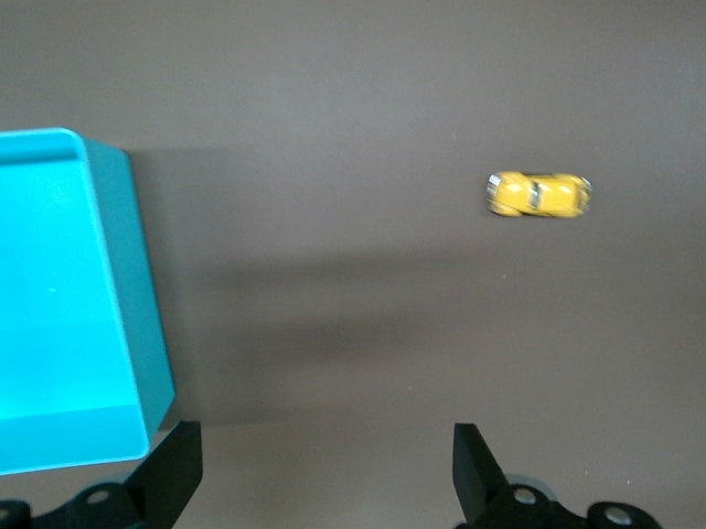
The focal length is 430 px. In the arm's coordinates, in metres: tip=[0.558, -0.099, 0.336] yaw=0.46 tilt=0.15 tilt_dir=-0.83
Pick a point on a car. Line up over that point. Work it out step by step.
Car: at (519, 193)
Spot straight below the gripper: (334, 253)
Error right in the picture ~ 0.201 m
Error up in the picture ~ 0.066 m
Picture right, in the arm's axes = (cos(yaw), sin(yaw)) = (cos(0.46), sin(0.46)) = (0.896, 0.444)
Picture up, in the arm's axes = (-sin(yaw), cos(yaw)) = (-0.444, 0.896)
Move = error right * picture right + error up * picture up = 0.201 * (0.896, 0.444) + 0.066 * (-0.444, 0.896) = (0.151, 0.148) m
Goal = tip + move = (0.558, -0.099) + (0.151, 0.148) = (0.709, 0.049) m
Length of the move = sqrt(0.151**2 + 0.148**2) = 0.211 m
Lined up before the move (within 0.02 m)? 0.211 >= 0.02, so no
